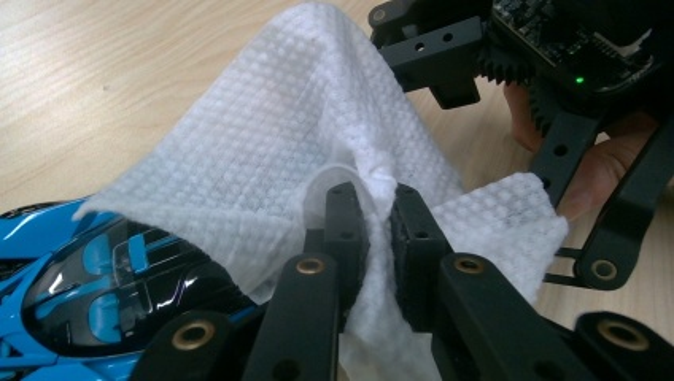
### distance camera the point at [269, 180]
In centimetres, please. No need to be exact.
10 centimetres

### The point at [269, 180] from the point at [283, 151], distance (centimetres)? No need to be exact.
1 centimetre

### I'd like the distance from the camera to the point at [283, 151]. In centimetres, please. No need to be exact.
10 centimetres

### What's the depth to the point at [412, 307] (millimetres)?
75 millimetres

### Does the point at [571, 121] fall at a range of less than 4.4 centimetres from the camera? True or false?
False

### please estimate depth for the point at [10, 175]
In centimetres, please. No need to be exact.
14 centimetres

